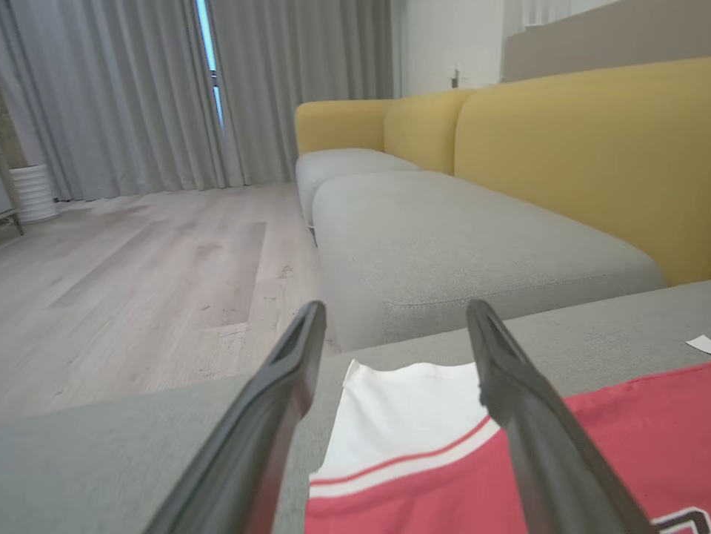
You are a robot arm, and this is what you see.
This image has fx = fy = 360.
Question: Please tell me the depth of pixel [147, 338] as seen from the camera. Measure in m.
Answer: 1.110 m

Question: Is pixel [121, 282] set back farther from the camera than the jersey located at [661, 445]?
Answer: Yes

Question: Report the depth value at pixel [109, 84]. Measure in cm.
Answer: 302.6 cm

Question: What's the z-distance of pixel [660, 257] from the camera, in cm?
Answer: 63.1 cm

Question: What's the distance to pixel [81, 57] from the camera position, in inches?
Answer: 115.5 in

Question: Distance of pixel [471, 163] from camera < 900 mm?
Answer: No

